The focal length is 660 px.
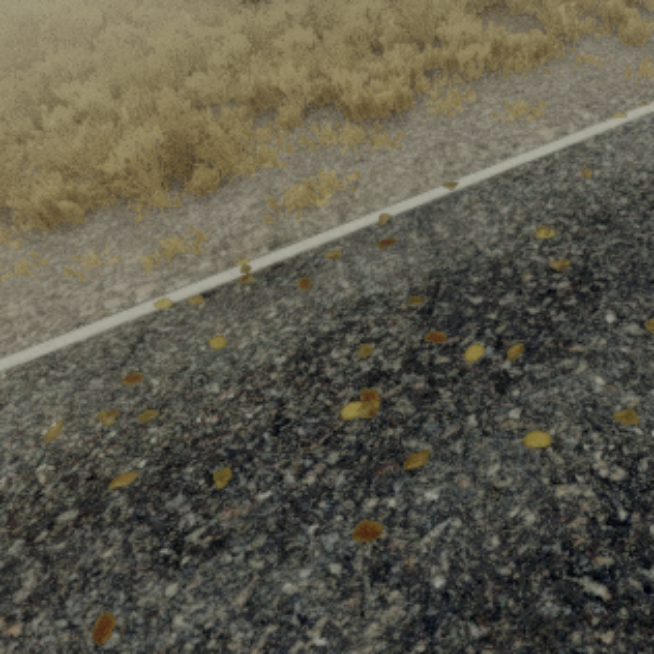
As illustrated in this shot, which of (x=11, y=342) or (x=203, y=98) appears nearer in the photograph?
(x=11, y=342)

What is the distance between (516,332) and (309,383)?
1.38 metres

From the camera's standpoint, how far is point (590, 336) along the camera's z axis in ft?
13.1

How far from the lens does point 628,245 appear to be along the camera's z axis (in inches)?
177

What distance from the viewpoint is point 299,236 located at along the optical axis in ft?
19.3

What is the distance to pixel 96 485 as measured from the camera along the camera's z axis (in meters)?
4.28

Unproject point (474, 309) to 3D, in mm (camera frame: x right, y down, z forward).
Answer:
(1028, -128, 4460)

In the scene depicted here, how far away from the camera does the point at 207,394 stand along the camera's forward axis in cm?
457

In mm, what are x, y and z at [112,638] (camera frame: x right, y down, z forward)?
(-969, 1453, 3554)

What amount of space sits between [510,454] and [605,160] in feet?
10.2

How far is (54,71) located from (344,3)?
4084mm

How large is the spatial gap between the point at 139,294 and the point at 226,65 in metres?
4.30

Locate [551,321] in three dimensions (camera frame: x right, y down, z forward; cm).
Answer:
(148, -4, 418)

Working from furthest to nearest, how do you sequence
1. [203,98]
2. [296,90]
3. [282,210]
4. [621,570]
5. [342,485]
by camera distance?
[203,98], [296,90], [282,210], [342,485], [621,570]

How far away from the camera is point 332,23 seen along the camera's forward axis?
909 centimetres

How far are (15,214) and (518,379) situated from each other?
538cm

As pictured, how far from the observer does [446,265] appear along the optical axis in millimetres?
4875

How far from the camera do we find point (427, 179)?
19.8 feet

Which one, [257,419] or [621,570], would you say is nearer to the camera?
[621,570]

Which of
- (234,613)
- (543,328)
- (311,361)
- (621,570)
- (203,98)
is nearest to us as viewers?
(621,570)

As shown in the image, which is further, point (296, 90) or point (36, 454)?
point (296, 90)

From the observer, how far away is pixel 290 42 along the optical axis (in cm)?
849

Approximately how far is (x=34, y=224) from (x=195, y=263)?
1.87 meters
